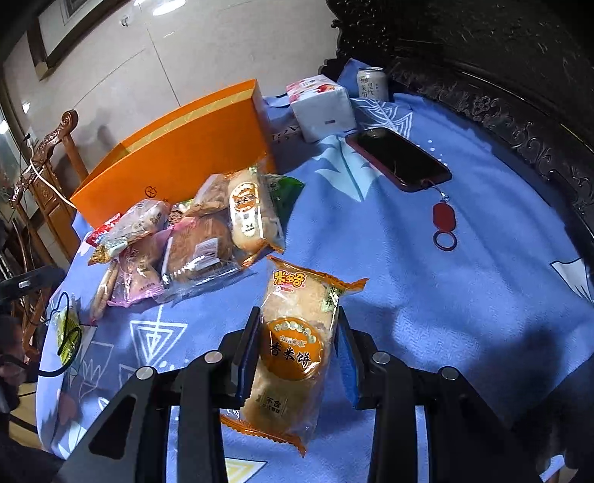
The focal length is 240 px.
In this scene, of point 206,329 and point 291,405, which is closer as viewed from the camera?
point 291,405

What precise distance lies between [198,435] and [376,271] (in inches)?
6.41

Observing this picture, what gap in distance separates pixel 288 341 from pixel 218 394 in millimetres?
40

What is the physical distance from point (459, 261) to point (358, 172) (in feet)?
0.517

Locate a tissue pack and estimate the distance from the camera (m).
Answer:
(322, 108), 0.315 m

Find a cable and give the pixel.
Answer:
(53,373)

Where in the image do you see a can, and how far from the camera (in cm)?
(371, 84), 38.3 cm

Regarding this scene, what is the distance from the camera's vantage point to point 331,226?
8.61 inches

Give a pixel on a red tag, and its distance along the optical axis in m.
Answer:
(444,219), 0.196 m

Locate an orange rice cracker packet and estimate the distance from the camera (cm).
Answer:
[297, 345], 9.3 cm

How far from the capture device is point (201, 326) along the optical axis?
18.2 centimetres

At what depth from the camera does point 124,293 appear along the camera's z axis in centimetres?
20.2

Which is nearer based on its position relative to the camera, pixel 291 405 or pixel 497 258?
pixel 291 405

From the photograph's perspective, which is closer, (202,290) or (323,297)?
(323,297)

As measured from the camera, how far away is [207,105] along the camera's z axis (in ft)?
1.261

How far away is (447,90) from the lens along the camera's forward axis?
0.267 m

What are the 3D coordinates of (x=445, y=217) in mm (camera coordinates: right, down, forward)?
(145, -25, 198)

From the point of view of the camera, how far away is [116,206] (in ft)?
0.905

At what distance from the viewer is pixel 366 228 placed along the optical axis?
207mm

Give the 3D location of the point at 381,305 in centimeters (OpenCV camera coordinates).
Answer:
(6.0, 4.5, 15.5)

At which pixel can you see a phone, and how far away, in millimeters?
[398, 158], 267 millimeters

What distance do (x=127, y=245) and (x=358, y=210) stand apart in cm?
24.3

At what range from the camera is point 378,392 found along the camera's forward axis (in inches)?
2.39
